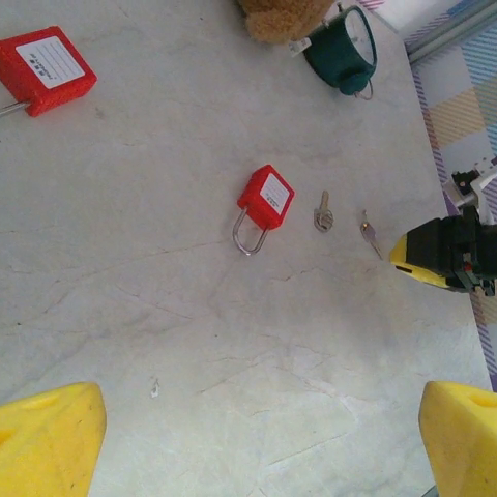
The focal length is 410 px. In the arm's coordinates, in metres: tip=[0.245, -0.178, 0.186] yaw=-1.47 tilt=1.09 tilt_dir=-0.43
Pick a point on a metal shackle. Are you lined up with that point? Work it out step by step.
Metal shackle: at (240, 238)
Spot straight below the gripper: (26, 417)
Offset right in the image ≈ 0.135 m
Offset up in the image ≈ 0.140 m
Image right, in the arm's axes = (cos(yaw), sin(yaw)) = (cos(-1.47), sin(-1.47)) = (0.101, -0.995)
Image up, in the arm's axes = (-sin(yaw), cos(yaw)) = (0.995, 0.101)
Move = offset right · image right + offset up · image up = 0.135 · (0.101, -0.995) + 0.140 · (0.995, 0.101) = (0.153, -0.120) m
Target = tip + move = (0.245, -0.178) + (0.153, -0.120) = (0.398, -0.298) m
Length of the move = √(0.153² + (-0.120)²) = 0.194 m
Lined up (within 0.02 m)? 0.194 ≥ 0.02, so no
